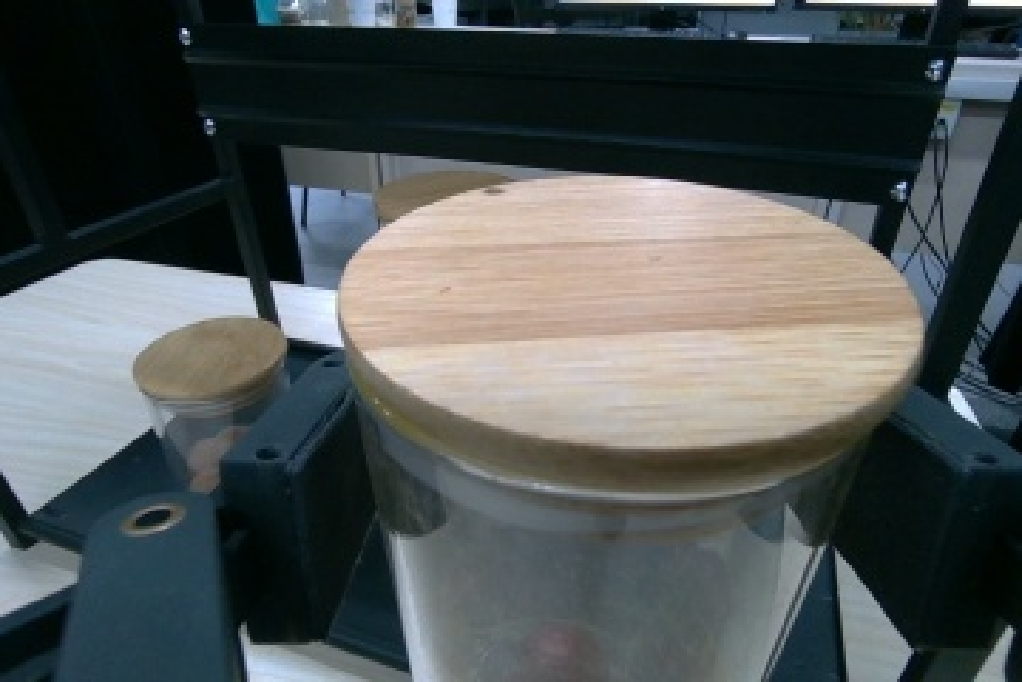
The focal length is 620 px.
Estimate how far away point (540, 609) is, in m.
0.062
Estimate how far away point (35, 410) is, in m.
0.410
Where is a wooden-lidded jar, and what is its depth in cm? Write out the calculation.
Pixel: (208, 376)
Opposite edges: (154, 426), (285, 371)
Apparent span = √((285 − 154)² + (426 − 371)²) = 142 px
Physical span ≈ 6.3 cm
Distance = focal length × physical span / apparent span = 620 × 6.3 / 142 = 27.5 cm
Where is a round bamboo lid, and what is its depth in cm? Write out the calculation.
Pixel: (628, 336)
Opposite edges: (344, 336), (921, 336)
Apparent span = 921 − 344 = 577 px
Physical span ≈ 5.9 cm
Distance = focal length × physical span / apparent span = 620 × 5.9 / 577 = 6.3 cm
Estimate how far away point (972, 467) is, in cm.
6.6
